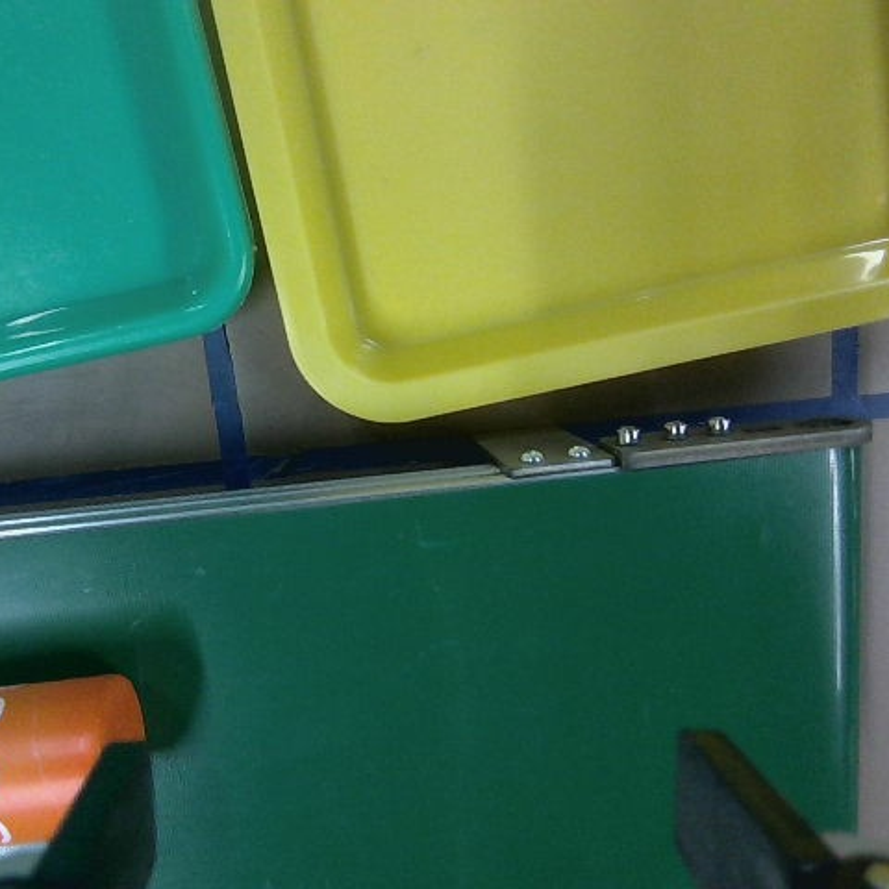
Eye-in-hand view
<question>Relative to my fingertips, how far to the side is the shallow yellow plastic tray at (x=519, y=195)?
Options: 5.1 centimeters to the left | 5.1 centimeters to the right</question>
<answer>5.1 centimeters to the right</answer>
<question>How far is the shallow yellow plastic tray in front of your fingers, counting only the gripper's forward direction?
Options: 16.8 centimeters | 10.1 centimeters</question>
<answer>16.8 centimeters</answer>
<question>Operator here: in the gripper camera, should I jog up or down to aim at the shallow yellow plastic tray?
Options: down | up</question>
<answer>up</answer>
